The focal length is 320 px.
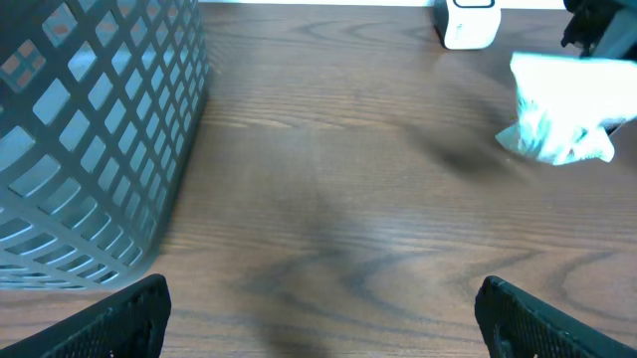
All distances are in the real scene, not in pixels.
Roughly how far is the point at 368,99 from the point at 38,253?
0.414m

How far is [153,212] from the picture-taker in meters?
0.309

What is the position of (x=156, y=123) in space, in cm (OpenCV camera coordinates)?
(-15.3, -5.2, 29.8)

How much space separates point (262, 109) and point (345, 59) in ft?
0.586

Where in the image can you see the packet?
(562,109)

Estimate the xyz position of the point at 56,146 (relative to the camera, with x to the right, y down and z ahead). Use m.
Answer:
(-0.147, -0.018, 0.177)

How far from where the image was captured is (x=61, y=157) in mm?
181

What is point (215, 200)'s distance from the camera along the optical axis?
380 millimetres

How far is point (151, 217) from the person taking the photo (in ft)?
1.008

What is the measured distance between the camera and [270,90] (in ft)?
1.613

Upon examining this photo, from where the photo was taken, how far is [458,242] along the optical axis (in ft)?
1.173

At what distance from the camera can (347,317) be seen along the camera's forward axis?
1.019ft

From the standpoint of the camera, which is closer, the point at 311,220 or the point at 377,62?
the point at 311,220

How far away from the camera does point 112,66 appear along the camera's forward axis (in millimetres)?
223

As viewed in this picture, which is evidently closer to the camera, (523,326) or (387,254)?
(523,326)

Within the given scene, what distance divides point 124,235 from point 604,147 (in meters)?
0.355

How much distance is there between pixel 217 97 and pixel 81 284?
0.301m

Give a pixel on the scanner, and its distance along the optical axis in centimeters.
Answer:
[468, 23], 52.4 centimeters

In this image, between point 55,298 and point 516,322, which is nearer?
point 516,322
